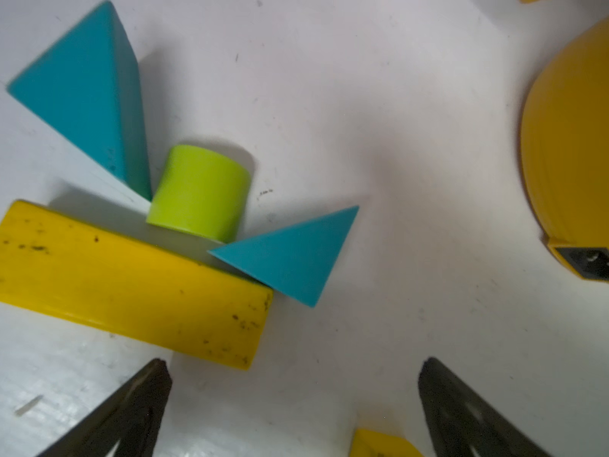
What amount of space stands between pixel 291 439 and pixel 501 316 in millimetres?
132

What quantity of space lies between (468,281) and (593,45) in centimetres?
13.0

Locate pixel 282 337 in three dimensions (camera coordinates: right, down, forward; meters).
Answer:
(-0.010, 0.045, 0.114)

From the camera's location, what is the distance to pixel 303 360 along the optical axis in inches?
4.56

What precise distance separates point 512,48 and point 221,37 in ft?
0.630

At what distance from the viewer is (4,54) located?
92 millimetres

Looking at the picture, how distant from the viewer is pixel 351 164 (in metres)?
0.133

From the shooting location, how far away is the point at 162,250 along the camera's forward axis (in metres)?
0.089

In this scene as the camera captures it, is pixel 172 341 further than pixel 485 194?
No

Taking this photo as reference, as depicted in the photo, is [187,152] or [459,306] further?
[459,306]

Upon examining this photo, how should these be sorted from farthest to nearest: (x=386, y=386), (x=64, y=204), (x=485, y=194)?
1. (x=485, y=194)
2. (x=386, y=386)
3. (x=64, y=204)

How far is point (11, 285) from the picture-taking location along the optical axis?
76 mm

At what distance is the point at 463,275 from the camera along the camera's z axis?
14.8cm

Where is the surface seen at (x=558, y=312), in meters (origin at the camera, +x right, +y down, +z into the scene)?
(0.158, 0.049, 0.167)

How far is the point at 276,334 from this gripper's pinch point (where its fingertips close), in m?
0.021

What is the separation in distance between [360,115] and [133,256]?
4.79 inches

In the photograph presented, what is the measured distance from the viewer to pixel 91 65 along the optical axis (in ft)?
0.246

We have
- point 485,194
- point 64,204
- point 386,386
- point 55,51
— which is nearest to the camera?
point 55,51

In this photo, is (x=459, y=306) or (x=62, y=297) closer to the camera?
(x=62, y=297)

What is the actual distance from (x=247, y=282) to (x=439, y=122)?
139 mm

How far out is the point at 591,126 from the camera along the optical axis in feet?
0.431

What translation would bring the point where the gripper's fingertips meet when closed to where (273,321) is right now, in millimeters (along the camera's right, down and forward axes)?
(-11, -12, 18)

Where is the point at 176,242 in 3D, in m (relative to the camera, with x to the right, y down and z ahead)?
(-0.054, 0.005, 0.104)

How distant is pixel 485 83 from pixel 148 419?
0.237 m

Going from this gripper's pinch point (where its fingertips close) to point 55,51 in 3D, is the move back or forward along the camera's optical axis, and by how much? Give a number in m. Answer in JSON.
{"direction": "back", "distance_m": 0.023}

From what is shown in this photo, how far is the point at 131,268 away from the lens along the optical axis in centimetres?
8.5

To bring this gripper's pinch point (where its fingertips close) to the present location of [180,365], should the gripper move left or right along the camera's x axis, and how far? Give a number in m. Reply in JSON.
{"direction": "left", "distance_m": 0.046}
